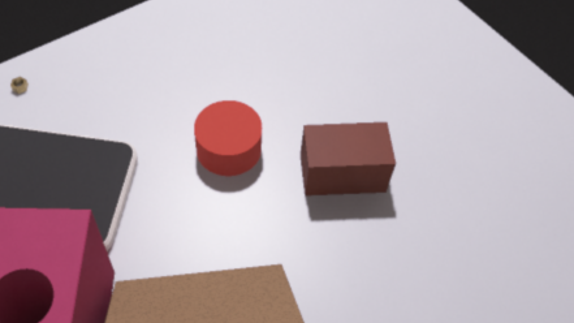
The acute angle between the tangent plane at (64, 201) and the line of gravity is 90°.
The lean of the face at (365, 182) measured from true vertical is 0°.
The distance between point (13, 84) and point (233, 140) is 6.1 inches.
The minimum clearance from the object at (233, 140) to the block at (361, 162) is 0.9 inches.
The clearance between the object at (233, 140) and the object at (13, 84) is 4.7 inches.
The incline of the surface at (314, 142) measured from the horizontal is 0°.
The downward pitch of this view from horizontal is 56°.
